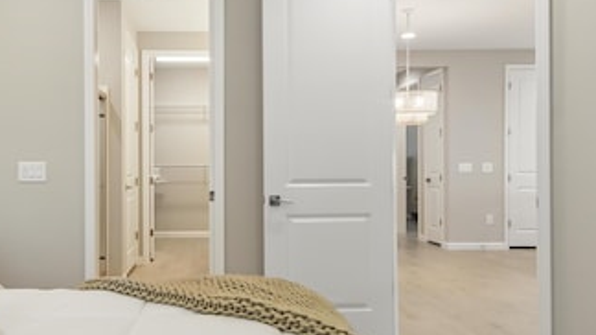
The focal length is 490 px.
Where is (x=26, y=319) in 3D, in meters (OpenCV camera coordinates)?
(-0.83, 0.46, 1.36)

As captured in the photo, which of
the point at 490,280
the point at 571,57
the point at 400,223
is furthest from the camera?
the point at 400,223

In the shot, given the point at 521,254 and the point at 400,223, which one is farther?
the point at 400,223

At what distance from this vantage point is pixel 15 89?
9.07 ft

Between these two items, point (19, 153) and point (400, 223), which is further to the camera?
point (400, 223)

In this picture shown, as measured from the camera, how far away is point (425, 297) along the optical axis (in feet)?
14.4

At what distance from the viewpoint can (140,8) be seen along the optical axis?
476 centimetres

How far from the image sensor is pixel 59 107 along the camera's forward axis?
2.82m

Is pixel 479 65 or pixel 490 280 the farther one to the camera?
pixel 479 65

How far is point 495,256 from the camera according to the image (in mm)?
6497

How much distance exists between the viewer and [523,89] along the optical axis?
287 inches

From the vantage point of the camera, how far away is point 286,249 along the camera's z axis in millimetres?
2953

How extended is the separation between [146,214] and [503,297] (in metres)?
3.80

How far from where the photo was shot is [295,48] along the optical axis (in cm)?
298

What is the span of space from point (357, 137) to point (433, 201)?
4842mm

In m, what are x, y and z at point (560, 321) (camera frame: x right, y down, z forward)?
(1.30, 0.79, 2.76)

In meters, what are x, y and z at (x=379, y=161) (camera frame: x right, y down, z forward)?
(0.46, -0.04, 3.08)

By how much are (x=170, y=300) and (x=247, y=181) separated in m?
1.55

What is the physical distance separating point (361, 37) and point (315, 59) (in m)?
0.31

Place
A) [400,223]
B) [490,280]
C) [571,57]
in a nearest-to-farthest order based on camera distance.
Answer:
[571,57] < [490,280] < [400,223]

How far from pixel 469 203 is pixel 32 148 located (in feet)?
19.2

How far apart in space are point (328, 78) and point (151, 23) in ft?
10.2

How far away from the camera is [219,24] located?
118 inches
